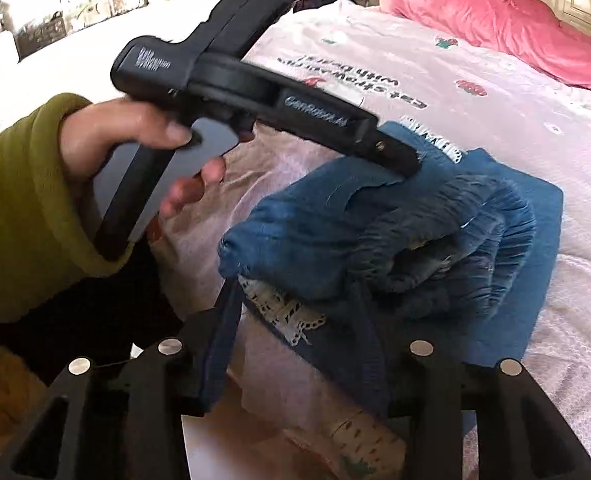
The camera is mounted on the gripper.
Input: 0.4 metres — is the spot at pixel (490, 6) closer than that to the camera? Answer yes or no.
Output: no
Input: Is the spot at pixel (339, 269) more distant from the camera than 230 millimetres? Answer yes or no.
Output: no
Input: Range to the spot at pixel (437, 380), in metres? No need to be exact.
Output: Estimated at 0.06 metres.
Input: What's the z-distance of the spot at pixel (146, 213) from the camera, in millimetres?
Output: I'd estimate 162 millimetres.
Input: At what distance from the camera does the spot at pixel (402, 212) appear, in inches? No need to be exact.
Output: That's 6 inches.
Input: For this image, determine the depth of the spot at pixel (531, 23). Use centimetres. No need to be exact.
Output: Estimated at 51 centimetres.
